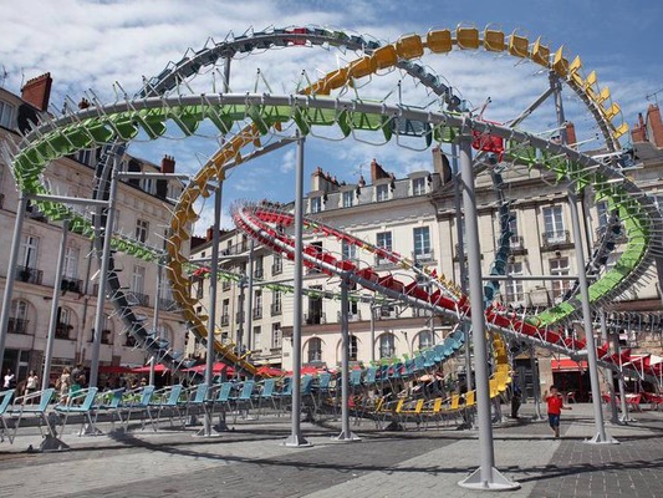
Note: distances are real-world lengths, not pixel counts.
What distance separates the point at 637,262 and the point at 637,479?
9613 mm

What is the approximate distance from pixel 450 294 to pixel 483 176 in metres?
21.8

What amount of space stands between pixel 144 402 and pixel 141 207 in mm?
29917

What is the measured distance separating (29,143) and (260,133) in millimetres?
7184

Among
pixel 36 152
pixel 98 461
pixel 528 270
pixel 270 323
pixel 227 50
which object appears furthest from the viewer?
pixel 270 323

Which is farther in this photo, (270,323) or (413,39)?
(270,323)

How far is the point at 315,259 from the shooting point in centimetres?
1807

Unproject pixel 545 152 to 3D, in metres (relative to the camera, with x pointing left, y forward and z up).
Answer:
(-4.38, 10.94, 1.97)

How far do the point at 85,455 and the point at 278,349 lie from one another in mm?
36204

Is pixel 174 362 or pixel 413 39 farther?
pixel 174 362

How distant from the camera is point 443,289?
22878 millimetres

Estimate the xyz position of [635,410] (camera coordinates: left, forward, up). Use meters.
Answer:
(-15.33, 26.94, -8.13)

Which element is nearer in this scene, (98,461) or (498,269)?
(98,461)

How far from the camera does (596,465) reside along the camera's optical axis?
32.3 ft

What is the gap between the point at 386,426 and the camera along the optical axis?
64.2 feet

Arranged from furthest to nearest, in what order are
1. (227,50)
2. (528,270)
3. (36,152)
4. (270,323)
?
(270,323), (528,270), (227,50), (36,152)

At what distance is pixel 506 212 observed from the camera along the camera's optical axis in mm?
19824

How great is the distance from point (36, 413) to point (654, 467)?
487 inches

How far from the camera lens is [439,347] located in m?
19.9

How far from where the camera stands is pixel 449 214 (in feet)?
135

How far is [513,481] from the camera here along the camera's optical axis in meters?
8.12

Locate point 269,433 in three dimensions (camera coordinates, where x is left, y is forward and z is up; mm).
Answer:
(1849, 16041, -5503)

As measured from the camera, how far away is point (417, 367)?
63.6 feet
